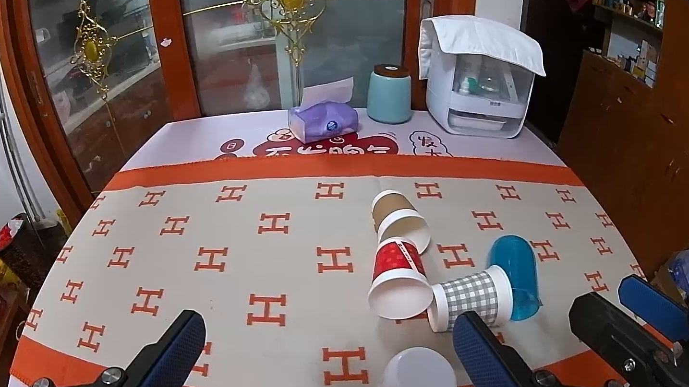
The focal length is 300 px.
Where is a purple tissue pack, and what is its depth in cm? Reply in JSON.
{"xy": [325, 120], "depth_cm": 60.3}
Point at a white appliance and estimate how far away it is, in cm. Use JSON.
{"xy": [480, 66], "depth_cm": 54.0}
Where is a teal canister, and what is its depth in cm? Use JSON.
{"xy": [389, 81], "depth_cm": 61.0}
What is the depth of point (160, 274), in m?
0.373
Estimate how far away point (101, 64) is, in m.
0.647
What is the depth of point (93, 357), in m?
0.272
